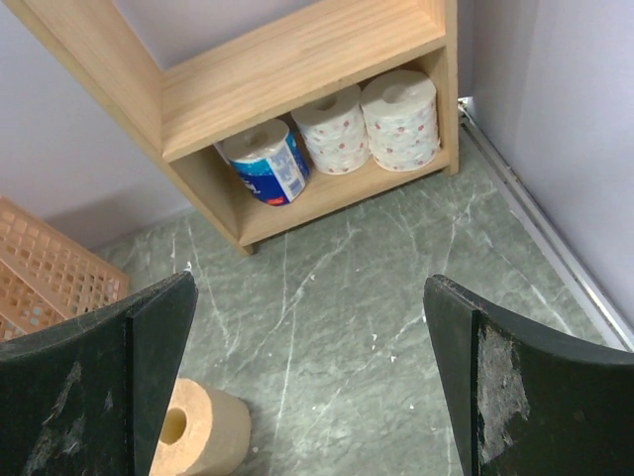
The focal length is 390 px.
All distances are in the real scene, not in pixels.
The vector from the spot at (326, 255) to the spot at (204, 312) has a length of 0.235 metres.
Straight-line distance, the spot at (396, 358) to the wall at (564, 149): 0.369 metres.
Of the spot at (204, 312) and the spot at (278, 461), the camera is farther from the spot at (204, 312).
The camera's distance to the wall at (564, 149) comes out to 0.529 metres.
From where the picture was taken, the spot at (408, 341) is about 0.553 metres away.
